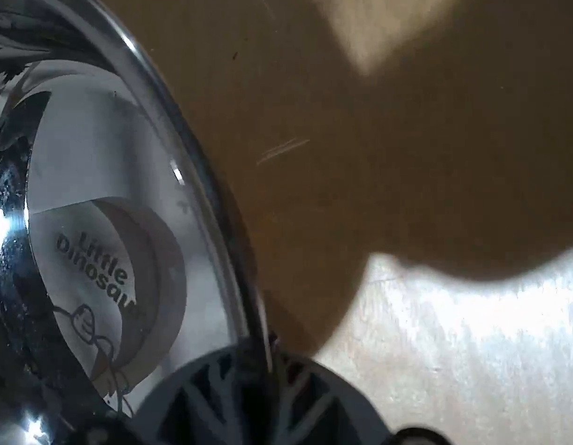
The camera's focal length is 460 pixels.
Input: What depth would a depth sensor at the camera report for the spot at pixel (438,83)? A rough figure will do.
Output: 15 cm
Input: What depth would a depth sensor at the camera report for the spot at pixel (289,25)? A rough figure will do.
Output: 16 cm
Input: What depth would a depth sensor at the camera report for the spot at pixel (28,366)? A rough figure will do.
Output: 20 cm
Input: What depth would a depth sensor at the camera report for the spot at pixel (335,364)? A rough figure will do.
Output: 18 cm
Input: What depth would a depth sensor at the camera report for the spot at pixel (427,194)? A rough figure will do.
Output: 15 cm
Input: What depth would a depth sensor at the camera report for the spot at pixel (498,441)? A rough figure will do.
Output: 16 cm
Input: How much distance separates the camera from the spot at pixel (133,67)? A rough figure will do.
Output: 9 cm
Input: For the log: distance between the spot at pixel (427,194) and the spot at pixel (335,364)? A rough figure will do.
Output: 8 cm
